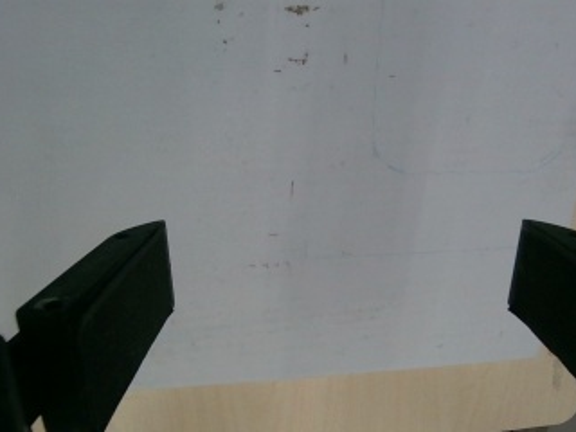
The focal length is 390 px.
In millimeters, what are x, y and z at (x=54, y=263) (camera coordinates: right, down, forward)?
(-180, 37, 309)

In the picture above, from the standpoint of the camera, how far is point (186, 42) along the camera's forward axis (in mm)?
272

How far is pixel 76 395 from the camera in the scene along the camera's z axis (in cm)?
6.4

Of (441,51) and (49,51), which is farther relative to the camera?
(441,51)

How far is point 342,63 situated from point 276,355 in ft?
0.843

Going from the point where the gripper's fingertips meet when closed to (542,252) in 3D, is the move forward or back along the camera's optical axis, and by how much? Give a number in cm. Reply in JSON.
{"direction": "back", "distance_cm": 2.6}

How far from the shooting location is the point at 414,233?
1.112ft

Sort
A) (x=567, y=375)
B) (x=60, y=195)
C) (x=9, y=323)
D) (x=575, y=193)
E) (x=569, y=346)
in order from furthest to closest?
(x=567, y=375) > (x=575, y=193) > (x=9, y=323) > (x=60, y=195) > (x=569, y=346)

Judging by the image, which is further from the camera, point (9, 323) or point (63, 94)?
point (9, 323)

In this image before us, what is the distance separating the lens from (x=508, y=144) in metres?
0.326

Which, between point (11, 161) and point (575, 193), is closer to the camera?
point (11, 161)

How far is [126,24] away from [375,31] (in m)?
0.173

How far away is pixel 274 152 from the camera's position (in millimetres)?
302

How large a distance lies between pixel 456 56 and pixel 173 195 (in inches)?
9.59

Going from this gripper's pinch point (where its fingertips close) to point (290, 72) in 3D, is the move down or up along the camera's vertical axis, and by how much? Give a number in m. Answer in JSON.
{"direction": "up", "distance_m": 0.111}

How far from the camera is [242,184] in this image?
1.008 ft

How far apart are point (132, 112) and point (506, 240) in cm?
33.7

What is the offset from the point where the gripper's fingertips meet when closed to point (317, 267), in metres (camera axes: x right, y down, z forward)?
(0.012, 0.038, 0.225)

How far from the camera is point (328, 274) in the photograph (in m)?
0.340

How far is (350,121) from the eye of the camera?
11.91 inches

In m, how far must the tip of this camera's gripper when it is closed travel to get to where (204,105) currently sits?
0.208

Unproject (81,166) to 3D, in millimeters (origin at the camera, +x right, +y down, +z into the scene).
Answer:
(-149, -36, 289)

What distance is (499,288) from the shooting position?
0.370 m

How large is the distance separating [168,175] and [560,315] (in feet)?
0.879

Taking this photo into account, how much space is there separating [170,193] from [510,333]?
0.357m

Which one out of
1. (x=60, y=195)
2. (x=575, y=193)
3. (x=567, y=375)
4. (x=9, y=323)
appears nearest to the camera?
(x=60, y=195)

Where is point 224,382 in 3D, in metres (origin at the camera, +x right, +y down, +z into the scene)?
(-0.058, 0.153, 0.362)
